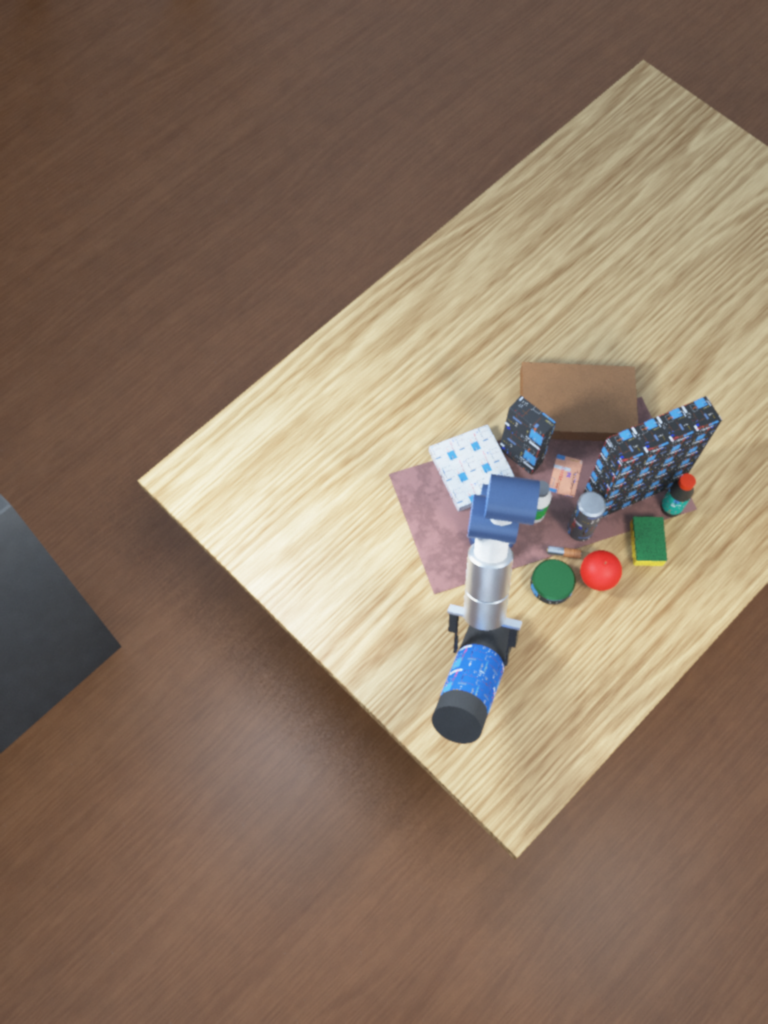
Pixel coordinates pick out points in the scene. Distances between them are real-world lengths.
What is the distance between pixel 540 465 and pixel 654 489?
0.763ft

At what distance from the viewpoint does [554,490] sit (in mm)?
2195

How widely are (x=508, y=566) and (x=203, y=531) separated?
68.7cm

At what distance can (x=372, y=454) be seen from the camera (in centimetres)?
222.7

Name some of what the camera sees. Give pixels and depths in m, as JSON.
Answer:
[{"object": "box", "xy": [652, 454], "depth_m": 1.954}, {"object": "sponge", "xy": [648, 541], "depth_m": 2.119}]

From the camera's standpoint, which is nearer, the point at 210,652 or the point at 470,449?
the point at 470,449

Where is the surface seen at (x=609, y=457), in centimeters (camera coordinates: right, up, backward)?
(41.0, 9.9, -196.7)

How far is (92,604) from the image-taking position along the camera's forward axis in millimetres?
2807

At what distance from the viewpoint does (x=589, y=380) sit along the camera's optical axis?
2.253 m

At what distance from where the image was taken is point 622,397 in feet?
7.343

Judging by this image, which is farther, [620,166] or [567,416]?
[620,166]

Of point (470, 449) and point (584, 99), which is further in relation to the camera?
point (584, 99)

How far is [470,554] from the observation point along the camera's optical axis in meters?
1.780

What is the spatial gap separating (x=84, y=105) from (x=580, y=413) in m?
2.143

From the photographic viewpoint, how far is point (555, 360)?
2.318m

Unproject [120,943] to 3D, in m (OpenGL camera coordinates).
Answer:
(-0.607, -0.994, -2.488)

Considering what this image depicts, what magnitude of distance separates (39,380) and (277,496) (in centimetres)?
121.0

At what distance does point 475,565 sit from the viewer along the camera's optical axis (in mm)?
1767
